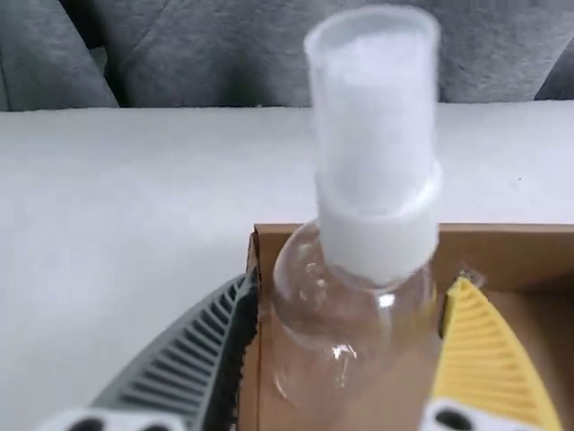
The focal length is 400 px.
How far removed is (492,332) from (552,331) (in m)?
0.154

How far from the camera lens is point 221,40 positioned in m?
0.329

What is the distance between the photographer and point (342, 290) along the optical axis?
0.113 m

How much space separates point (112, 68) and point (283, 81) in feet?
0.478

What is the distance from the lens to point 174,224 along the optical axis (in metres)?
0.268

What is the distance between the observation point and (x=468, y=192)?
10.54 inches

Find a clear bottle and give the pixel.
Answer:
(350, 341)

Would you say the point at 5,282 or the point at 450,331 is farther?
the point at 5,282

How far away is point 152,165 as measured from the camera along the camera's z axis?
0.981ft

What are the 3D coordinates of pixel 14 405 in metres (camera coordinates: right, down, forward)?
(-0.136, 0.094, 0.200)

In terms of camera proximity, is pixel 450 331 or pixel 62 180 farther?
pixel 62 180

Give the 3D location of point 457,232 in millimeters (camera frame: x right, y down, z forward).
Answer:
(78, 7, 188)

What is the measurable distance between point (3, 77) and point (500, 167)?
37.8 cm

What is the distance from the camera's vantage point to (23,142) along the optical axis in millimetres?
311

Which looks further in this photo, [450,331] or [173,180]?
[173,180]

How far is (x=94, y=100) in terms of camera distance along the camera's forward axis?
0.346 metres

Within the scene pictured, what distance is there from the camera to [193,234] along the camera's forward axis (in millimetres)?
263

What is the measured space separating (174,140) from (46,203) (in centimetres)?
9.9
